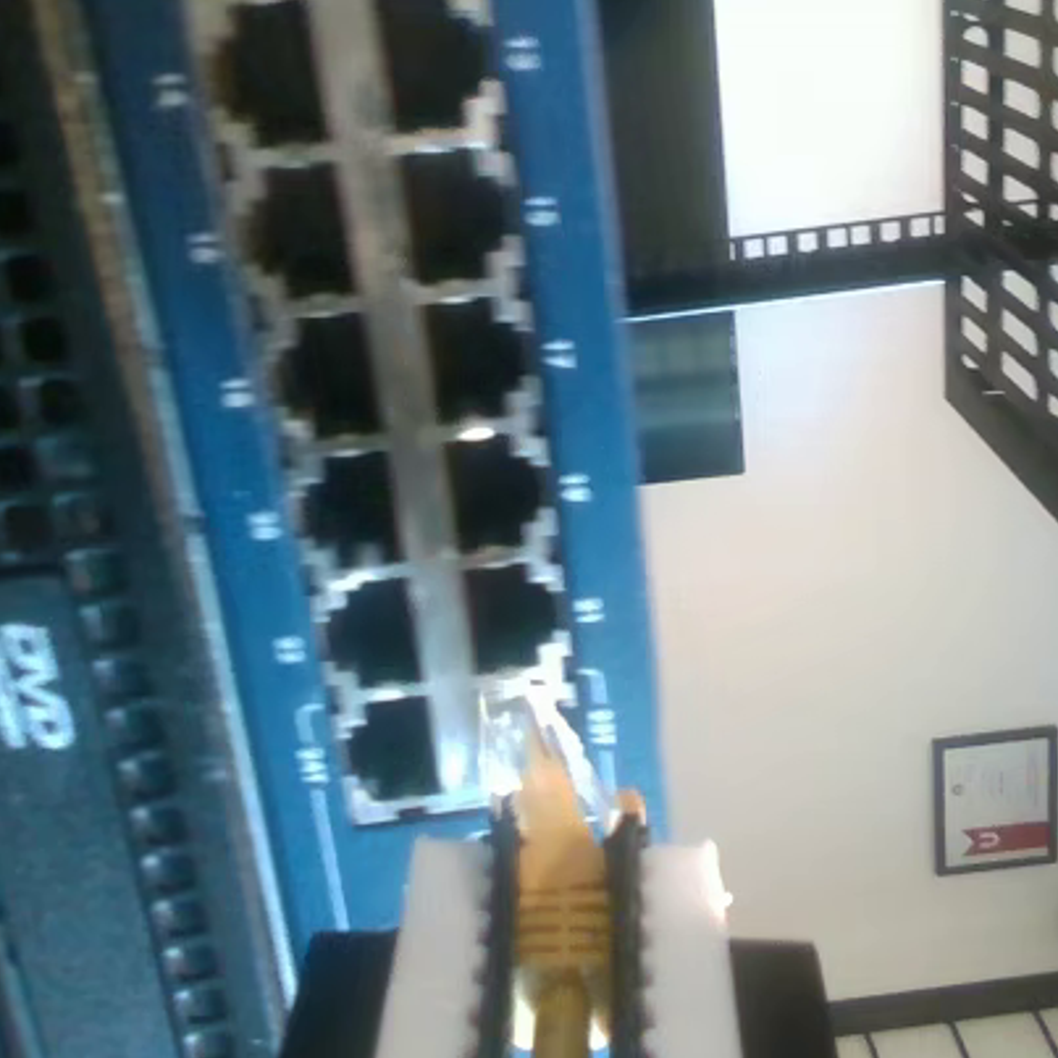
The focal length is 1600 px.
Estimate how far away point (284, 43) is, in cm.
14.3
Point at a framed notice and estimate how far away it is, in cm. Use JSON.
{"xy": [996, 781], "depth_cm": 398.8}
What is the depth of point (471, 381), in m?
0.157
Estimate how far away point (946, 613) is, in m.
3.513
